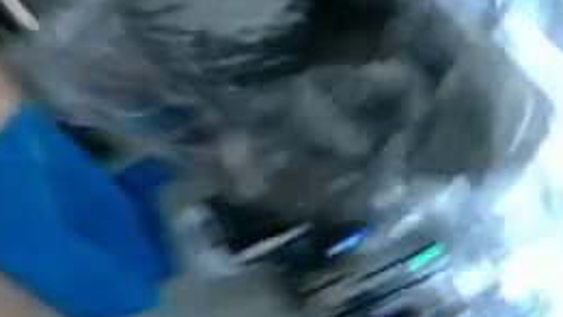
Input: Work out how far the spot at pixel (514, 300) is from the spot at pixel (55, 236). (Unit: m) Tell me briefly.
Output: Straight-line distance, the spot at pixel (514, 300) to the spot at pixel (55, 236): 3.298 m.
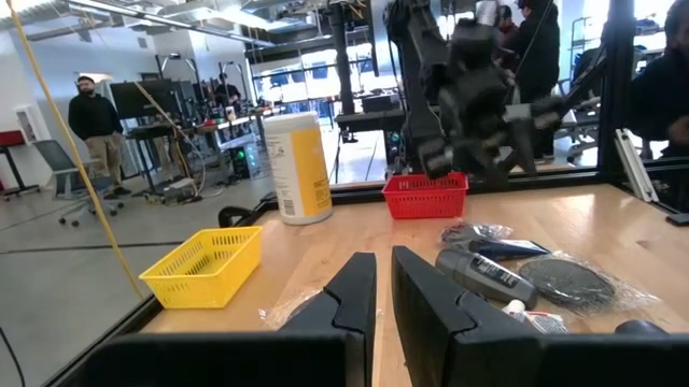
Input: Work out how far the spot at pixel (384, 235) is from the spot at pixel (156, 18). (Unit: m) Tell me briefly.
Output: Straight-line distance, the spot at pixel (384, 235) to the spot at pixel (156, 18): 5.102 m.
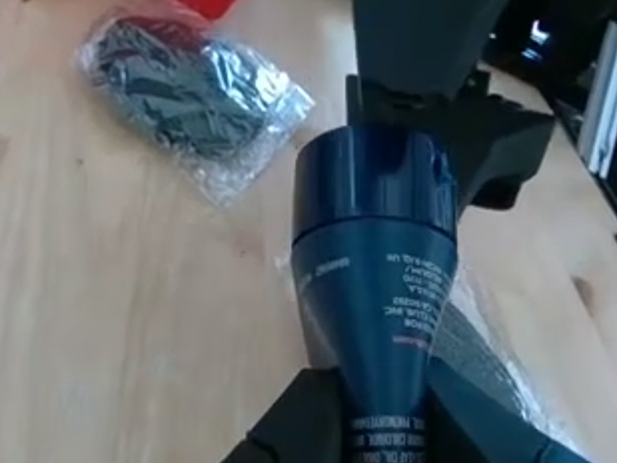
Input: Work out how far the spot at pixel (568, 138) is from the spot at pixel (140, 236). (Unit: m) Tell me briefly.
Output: Straight-line distance, the spot at pixel (568, 138) to the spot at pixel (140, 236): 0.401 m.
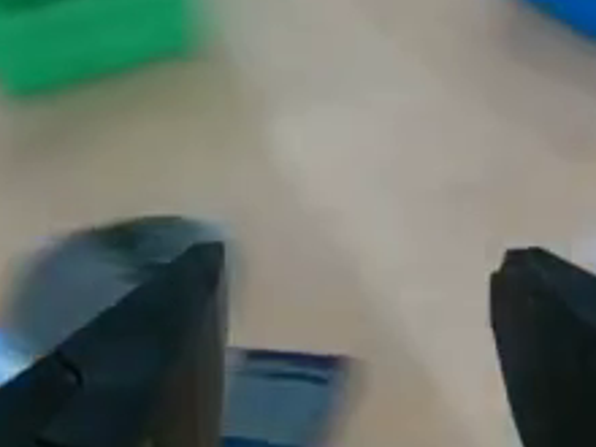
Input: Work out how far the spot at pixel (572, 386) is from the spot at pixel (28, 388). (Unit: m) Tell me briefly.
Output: Straight-line distance, the spot at pixel (572, 386) to the spot at pixel (28, 388): 0.050 m.
